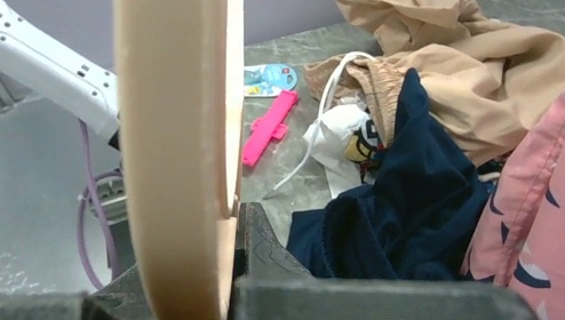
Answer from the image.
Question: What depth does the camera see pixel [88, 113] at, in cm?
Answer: Around 54.8 cm.

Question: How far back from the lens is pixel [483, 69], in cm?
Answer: 58.2 cm, roughly.

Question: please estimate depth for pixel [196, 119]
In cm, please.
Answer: Pixel [196, 119] sits about 5.0 cm away.

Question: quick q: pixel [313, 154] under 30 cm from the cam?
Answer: No.

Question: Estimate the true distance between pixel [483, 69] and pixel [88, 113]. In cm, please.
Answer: It comes to 45.5 cm.

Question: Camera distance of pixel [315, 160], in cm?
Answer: 69.1 cm from the camera.

